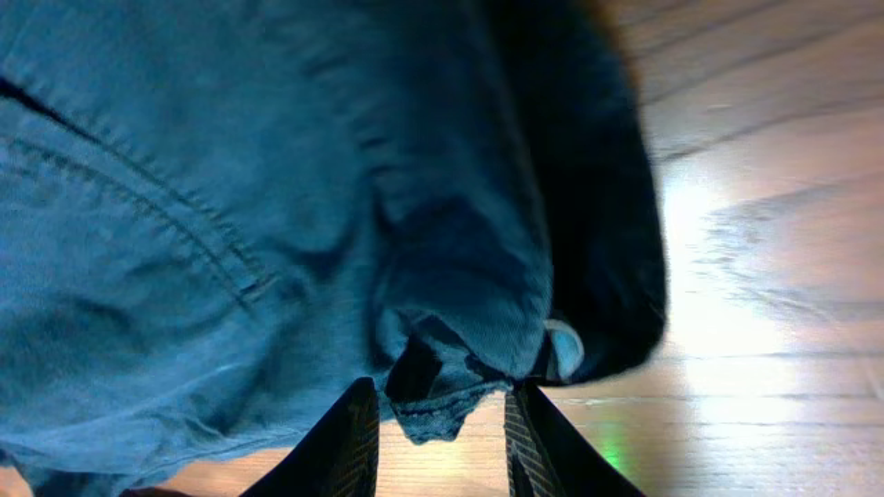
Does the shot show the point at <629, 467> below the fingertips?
yes
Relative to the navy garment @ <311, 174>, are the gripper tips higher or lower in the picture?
lower
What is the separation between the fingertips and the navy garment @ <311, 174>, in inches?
about 2.5 in
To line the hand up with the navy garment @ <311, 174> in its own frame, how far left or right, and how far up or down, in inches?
1.3 in to the left, 1.6 in up
